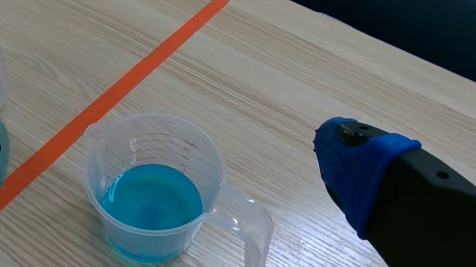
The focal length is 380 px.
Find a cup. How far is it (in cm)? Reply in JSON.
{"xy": [165, 139], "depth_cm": 28.6}
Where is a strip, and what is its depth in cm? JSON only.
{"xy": [62, 141], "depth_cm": 35.2}
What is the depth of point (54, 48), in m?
0.43
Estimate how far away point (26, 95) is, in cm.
38.1
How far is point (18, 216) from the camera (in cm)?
30.4
